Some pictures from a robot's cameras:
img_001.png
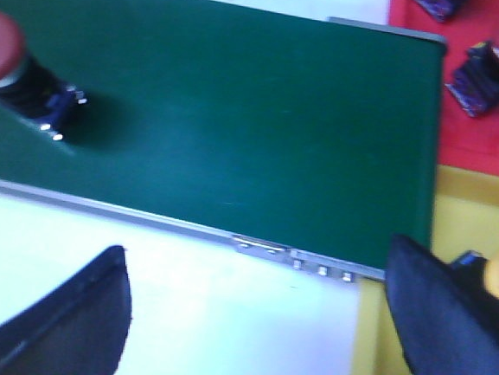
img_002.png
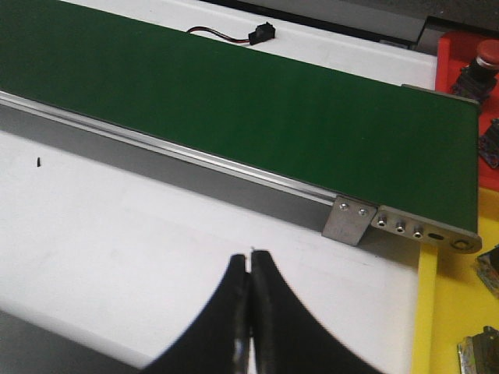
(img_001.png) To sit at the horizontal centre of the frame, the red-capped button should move right.
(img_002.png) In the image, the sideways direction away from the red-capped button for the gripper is left.
